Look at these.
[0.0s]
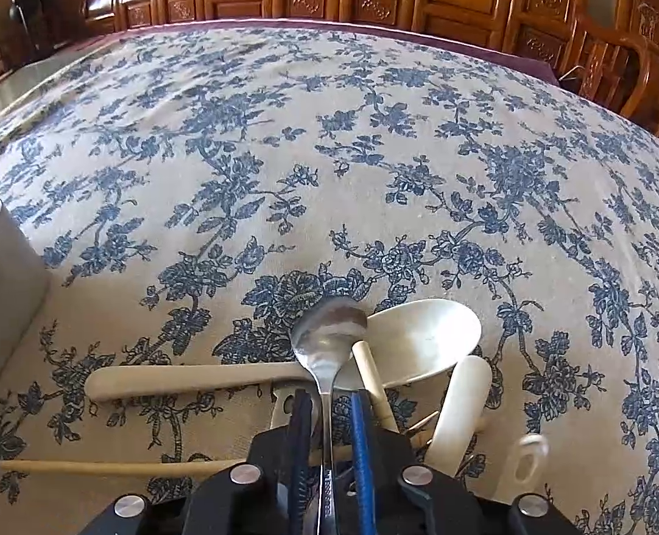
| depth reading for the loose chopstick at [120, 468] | 4.3 in |
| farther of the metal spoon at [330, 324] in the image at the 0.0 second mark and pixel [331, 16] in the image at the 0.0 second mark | Pixel [331, 16] in the image at the 0.0 second mark |
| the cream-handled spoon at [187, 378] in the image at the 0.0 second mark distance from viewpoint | 5.1 in |
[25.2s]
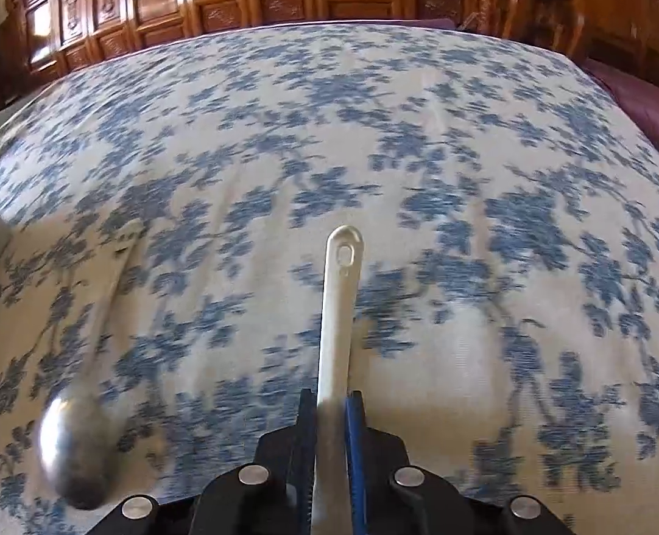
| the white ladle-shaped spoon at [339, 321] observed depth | 5.3 in |
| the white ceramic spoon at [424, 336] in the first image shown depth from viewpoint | 5.4 in |
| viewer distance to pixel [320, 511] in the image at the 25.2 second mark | 4.0 in |
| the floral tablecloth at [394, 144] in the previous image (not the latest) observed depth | 9.8 in |
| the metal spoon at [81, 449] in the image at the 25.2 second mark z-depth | 4.6 in |
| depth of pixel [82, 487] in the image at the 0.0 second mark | 4.0 in |
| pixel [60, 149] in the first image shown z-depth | 10.2 in |
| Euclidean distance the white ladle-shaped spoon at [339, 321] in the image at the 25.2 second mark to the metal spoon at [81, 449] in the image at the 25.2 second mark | 4.8 in |
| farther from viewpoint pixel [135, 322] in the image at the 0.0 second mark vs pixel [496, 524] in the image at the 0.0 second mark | Pixel [135, 322] in the image at the 0.0 second mark |
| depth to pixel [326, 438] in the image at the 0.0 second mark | 4.5 in |
